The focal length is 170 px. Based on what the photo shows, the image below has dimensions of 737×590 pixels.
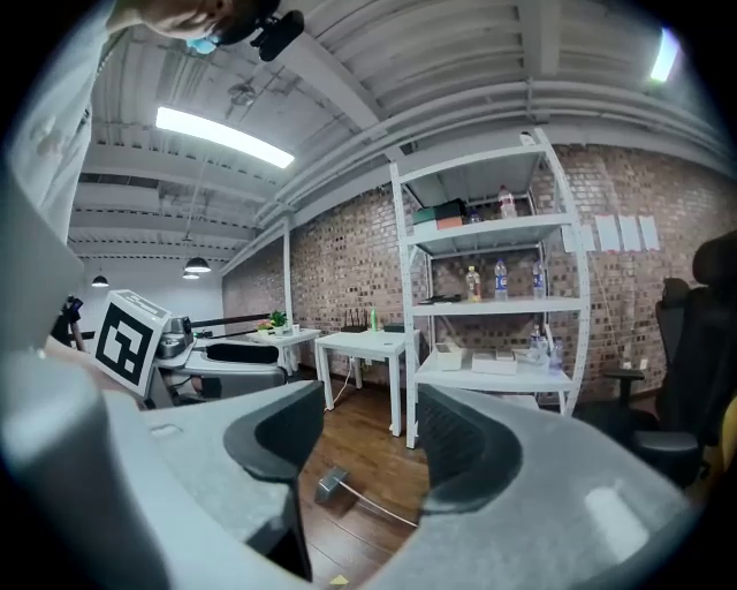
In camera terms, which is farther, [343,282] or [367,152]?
[343,282]

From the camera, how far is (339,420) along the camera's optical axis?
4.540ft

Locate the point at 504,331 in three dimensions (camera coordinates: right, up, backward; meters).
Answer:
(1.097, -0.295, -1.201)

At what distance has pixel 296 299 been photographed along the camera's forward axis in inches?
105.02

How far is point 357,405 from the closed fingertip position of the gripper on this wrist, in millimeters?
1860

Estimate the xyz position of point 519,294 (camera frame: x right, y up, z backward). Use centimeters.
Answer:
(118.8, 0.6, -113.7)

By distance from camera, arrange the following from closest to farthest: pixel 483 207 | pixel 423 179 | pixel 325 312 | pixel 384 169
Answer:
pixel 423 179
pixel 483 207
pixel 384 169
pixel 325 312

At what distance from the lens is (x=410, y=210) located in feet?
5.324

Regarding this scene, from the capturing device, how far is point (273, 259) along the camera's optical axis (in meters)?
3.076

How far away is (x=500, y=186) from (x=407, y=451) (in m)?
2.038

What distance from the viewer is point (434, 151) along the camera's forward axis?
1.422 meters

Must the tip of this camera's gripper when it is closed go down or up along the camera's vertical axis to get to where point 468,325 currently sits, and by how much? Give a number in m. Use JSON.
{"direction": "down", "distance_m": 0.207}

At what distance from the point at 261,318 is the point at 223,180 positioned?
2111mm

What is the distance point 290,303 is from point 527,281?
2892mm

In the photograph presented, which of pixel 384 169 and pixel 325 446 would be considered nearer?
pixel 325 446

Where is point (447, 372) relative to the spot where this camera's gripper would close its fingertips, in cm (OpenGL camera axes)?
(47.7, -42.3, -85.9)

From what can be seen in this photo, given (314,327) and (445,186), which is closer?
(445,186)

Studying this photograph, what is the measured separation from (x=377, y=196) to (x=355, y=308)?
1.310m

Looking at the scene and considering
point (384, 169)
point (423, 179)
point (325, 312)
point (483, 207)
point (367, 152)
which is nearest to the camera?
point (423, 179)

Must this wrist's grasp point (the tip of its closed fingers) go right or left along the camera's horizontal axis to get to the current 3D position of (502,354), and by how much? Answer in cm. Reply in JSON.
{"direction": "right", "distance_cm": 79.1}

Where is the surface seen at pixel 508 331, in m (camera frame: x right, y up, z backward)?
(1.120, -0.294, -1.185)

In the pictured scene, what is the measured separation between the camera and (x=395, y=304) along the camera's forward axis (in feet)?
5.725

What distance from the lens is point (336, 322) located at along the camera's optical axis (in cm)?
219.9

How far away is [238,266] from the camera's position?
4.298 m

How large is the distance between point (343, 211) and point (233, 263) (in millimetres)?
4381

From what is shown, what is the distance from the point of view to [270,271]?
10.411 feet

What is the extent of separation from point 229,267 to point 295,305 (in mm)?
4025
